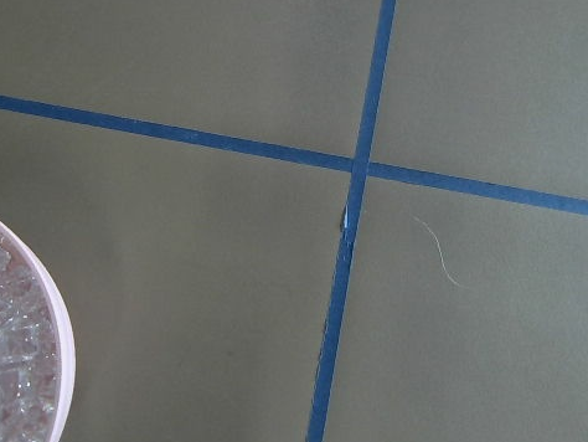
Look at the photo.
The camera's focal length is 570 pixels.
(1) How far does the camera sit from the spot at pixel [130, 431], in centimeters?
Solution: The spot at pixel [130, 431] sits about 36.9 centimeters away.
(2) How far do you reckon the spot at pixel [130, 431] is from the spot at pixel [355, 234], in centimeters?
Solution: It comes to 19.3 centimeters.
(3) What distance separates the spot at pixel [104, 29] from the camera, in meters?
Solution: It's about 0.410 meters away.
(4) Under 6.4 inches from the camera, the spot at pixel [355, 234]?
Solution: no
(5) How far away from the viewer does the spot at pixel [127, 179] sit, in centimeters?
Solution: 39.3 centimeters, roughly.
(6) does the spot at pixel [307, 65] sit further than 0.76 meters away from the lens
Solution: no
